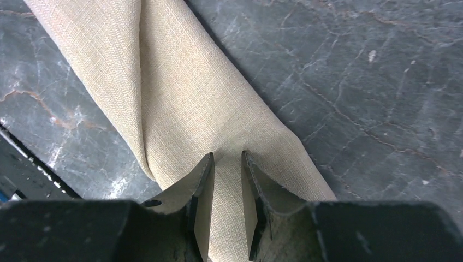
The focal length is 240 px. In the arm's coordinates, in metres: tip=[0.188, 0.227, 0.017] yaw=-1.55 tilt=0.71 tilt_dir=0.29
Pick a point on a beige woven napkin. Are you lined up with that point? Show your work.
Beige woven napkin: pixel (184, 108)
Spot straight below the gripper: (227, 158)
Error right in the picture ≈ -0.028 m
Error up in the picture ≈ 0.031 m
Picture right, in the arm's axes = (cos(yaw), sin(yaw)) = (cos(-1.55), sin(-1.55)) = (0.021, -1.000)
Picture up, in the arm's axes = (-sin(yaw), cos(yaw)) = (1.000, 0.021)
Move = error right × picture right + error up × picture up = -0.028 × (0.021, -1.000) + 0.031 × (1.000, 0.021) = (0.030, 0.029) m
New position = tip + move = (0.188, 0.227) + (0.030, 0.029) = (0.218, 0.256) m
Length of the move = √(0.030² + 0.029²) = 0.042 m
Lined up (within 0.02 m)? 0.042 ≥ 0.02, so no
